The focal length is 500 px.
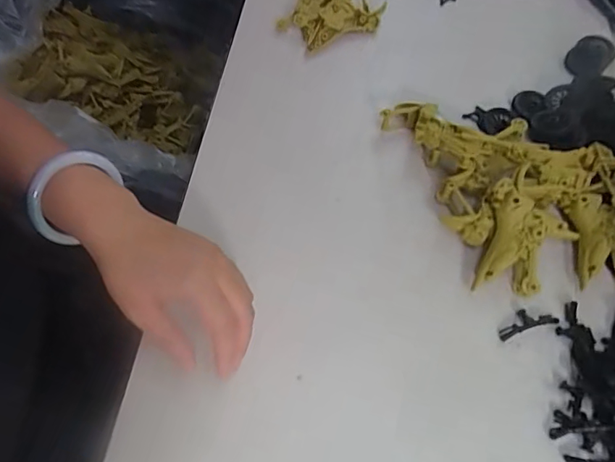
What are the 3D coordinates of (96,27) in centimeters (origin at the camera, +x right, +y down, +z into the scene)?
(-35.8, -34.5, 82.3)

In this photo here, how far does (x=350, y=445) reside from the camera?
13.39 inches

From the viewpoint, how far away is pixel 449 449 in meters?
0.34

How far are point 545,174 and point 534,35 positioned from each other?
189 millimetres

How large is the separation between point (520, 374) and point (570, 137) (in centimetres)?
21.3

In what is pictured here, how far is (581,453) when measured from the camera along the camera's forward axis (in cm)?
33.8

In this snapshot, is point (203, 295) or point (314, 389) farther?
point (314, 389)

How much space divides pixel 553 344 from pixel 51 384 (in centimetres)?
37.3

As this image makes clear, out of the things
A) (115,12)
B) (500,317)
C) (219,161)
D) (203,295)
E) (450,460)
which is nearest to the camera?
(203,295)

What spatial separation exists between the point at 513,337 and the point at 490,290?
0.04 m

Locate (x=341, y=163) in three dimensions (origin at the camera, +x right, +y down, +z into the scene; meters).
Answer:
(0.030, -0.061, 0.442)

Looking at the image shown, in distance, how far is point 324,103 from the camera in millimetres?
477

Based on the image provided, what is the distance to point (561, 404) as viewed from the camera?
0.35m

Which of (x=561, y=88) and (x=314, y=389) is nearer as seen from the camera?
(x=314, y=389)

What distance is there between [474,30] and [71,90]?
22.52 inches

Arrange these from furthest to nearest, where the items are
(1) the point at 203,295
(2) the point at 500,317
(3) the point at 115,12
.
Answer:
(3) the point at 115,12, (2) the point at 500,317, (1) the point at 203,295

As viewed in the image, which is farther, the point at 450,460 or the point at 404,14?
the point at 404,14

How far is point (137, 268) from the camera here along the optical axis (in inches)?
11.55

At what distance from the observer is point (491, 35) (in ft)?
1.72

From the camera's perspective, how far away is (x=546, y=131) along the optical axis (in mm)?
447

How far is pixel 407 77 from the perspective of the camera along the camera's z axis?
1.669 ft

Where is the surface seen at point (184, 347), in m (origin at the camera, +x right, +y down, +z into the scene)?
(-0.077, 0.072, 0.305)

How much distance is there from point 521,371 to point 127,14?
804 mm
